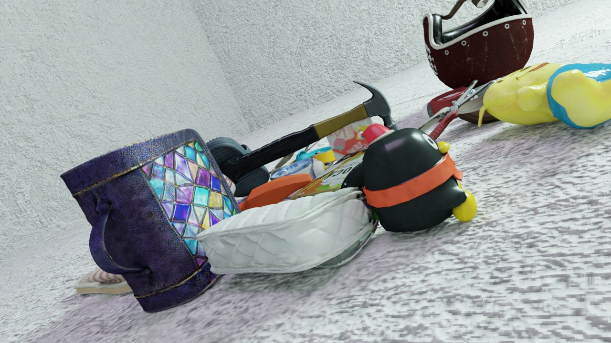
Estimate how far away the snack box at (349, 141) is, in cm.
85.8
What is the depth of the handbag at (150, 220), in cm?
59.1
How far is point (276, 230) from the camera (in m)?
0.477
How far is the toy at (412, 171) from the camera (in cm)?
45.2
